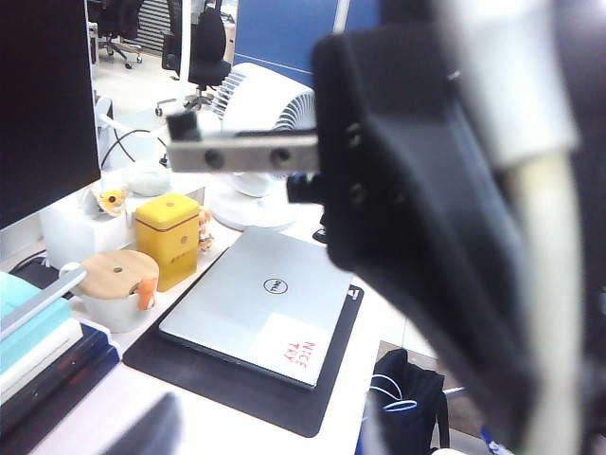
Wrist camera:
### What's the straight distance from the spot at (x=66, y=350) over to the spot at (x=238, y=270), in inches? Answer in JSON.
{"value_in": 11.5}

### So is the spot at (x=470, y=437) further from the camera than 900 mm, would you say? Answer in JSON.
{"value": true}

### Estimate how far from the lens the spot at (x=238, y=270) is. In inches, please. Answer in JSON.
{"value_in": 28.9}

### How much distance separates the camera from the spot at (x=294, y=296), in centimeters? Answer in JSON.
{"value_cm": 69.9}

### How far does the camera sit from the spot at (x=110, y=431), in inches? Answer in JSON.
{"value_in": 18.7}

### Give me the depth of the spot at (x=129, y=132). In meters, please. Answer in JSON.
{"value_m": 0.778}

